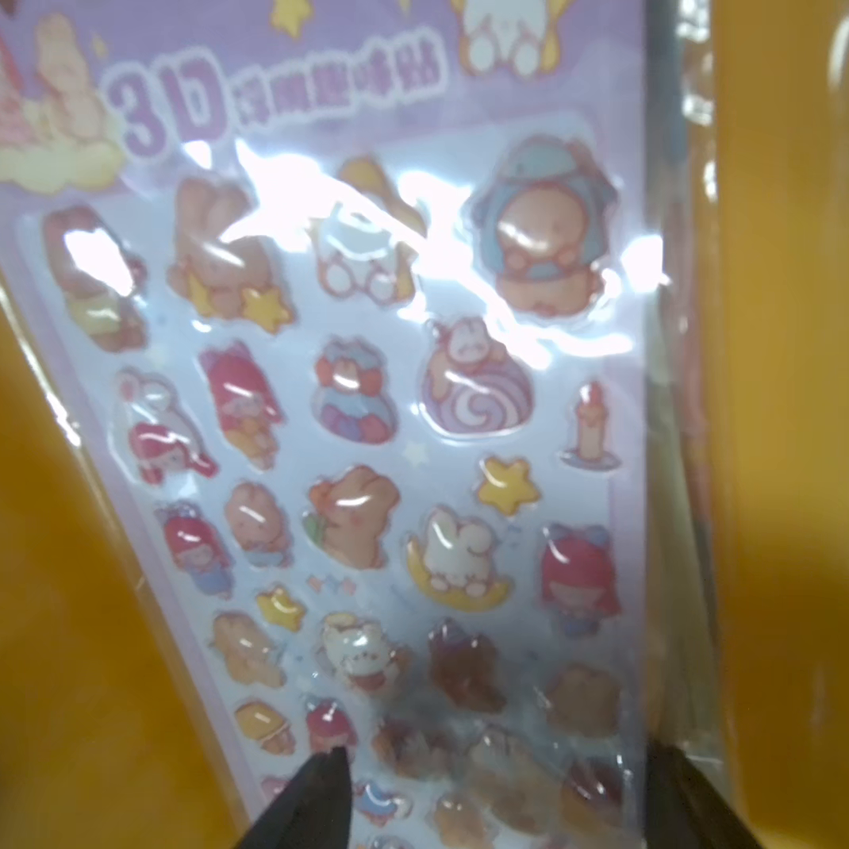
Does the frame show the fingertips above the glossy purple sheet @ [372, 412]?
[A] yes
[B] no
B
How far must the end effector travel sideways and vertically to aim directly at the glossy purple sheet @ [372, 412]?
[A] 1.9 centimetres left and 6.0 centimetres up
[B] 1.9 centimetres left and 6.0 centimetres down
A
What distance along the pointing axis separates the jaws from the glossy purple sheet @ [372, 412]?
1.2 centimetres.
